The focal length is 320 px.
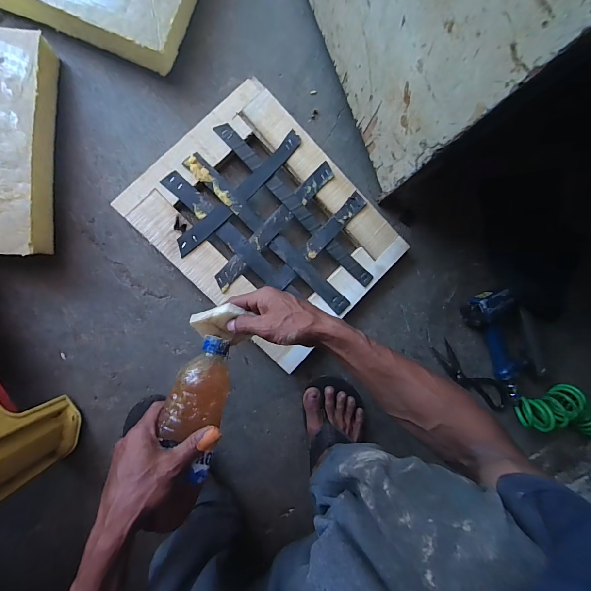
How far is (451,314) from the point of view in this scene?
0.618 metres

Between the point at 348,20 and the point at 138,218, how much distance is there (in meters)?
0.415

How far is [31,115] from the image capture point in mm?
450

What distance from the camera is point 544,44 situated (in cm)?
23.2

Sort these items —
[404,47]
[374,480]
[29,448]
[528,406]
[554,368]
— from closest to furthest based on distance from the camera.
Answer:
[374,480]
[404,47]
[29,448]
[528,406]
[554,368]

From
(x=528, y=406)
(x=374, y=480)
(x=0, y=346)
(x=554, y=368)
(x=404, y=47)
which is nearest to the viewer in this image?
(x=374, y=480)

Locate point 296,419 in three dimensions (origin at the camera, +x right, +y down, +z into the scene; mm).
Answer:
(1, 221, 576)

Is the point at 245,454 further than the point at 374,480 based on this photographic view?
Yes

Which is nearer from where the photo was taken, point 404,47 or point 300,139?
point 404,47

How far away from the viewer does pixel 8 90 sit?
446 millimetres

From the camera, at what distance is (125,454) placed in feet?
1.113

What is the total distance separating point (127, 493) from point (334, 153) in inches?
22.55

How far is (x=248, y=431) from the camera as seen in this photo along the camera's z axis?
0.564 m

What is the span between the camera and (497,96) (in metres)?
0.283

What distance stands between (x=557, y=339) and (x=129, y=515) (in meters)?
0.752

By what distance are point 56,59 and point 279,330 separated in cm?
54.9

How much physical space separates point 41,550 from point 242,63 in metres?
0.879

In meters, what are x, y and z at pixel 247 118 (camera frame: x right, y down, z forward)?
(-0.079, -0.292, 0.531)

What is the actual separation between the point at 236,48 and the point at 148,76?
0.508 ft

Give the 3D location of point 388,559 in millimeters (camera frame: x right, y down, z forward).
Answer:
(61, 171, 210)

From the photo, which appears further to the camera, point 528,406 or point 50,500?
point 528,406

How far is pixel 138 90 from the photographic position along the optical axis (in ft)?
1.718

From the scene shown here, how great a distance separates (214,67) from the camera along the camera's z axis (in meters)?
0.543
